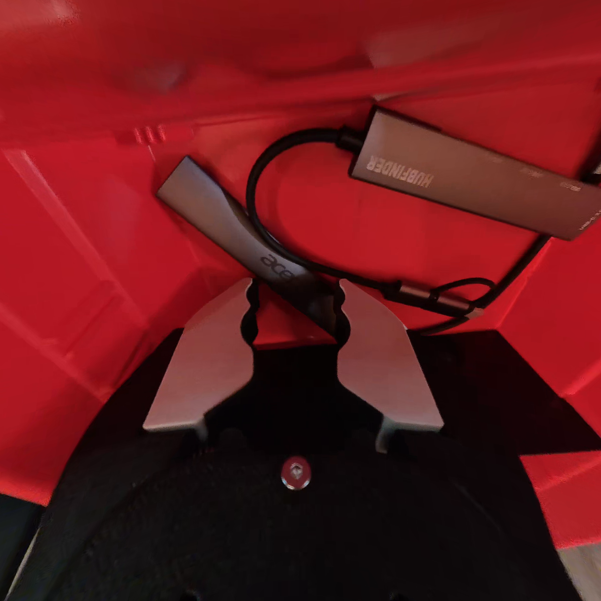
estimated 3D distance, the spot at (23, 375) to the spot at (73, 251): 32 mm
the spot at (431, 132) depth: 83 mm
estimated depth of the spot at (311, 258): 133 mm
